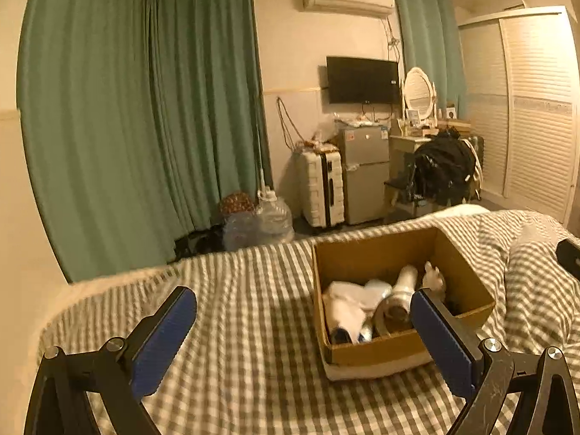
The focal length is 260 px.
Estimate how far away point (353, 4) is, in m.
1.73
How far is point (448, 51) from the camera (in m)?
2.12
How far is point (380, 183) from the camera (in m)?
2.07
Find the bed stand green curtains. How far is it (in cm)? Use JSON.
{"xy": [143, 116], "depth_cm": 156.8}
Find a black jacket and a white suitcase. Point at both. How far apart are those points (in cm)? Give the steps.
Black jacket: pixel (440, 171), depth ≈ 128.5 cm
White suitcase: pixel (322, 188), depth ≈ 191.9 cm
Difference in the image plane ≈ 61.9 cm
Depth difference = 191.9 − 128.5 = 63.4 cm
Total distance = √(difference in the image plane² + depth difference²) = √(61.9² + 63.4²) = 88.6 cm
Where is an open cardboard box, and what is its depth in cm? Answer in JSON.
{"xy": [466, 277], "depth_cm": 30.8}
